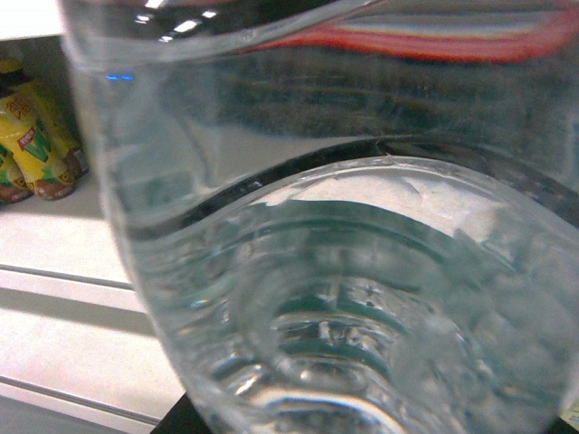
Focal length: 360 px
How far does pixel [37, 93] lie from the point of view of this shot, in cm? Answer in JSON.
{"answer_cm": 55.0}

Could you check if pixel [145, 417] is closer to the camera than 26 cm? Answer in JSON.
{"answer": false}

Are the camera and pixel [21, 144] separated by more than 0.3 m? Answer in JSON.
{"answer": true}

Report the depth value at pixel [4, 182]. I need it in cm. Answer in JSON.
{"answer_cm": 57.9}

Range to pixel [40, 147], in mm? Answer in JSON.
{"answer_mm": 543}

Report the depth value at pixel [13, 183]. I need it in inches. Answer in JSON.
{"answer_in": 23.0}

